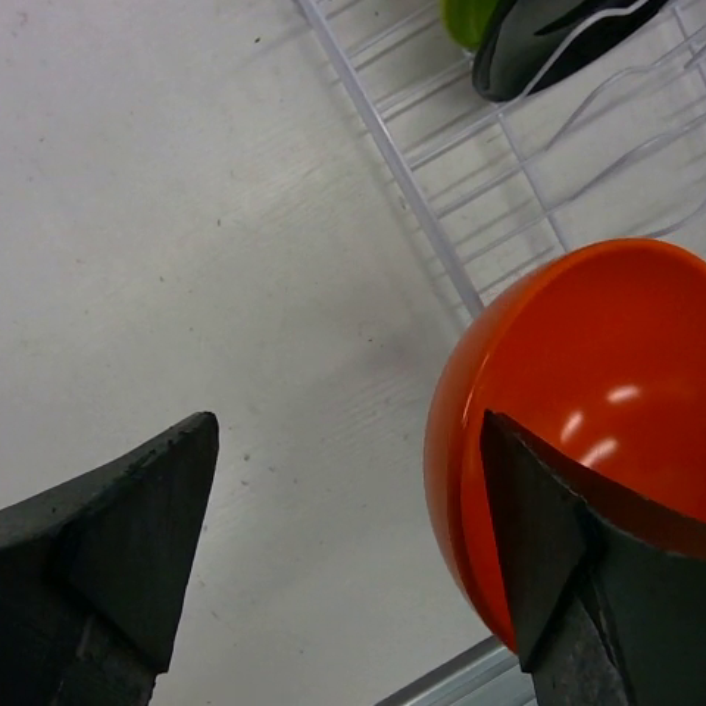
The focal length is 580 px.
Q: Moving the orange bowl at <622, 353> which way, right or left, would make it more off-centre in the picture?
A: right
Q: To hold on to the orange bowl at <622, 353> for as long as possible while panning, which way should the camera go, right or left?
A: right
